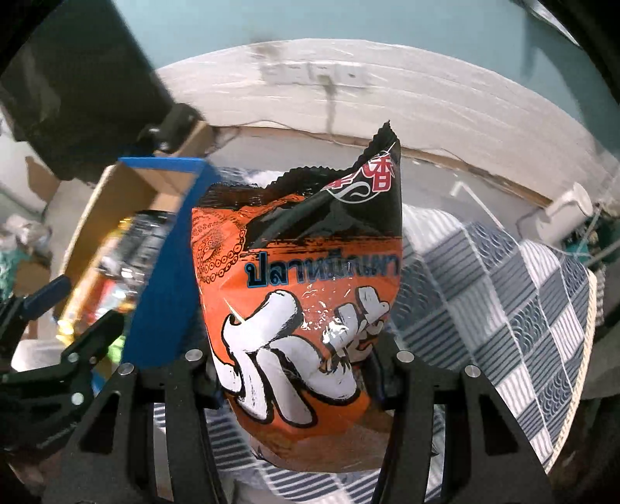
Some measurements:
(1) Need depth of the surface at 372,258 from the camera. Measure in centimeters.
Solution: About 7.2 centimeters.
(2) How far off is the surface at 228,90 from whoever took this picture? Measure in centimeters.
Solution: About 72.9 centimeters.
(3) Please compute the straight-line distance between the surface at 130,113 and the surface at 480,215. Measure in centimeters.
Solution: About 136.5 centimeters.
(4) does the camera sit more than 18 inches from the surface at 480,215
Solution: Yep.
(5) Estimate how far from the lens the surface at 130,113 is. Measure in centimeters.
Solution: About 66.6 centimeters.
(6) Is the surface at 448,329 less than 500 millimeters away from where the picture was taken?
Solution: Yep.
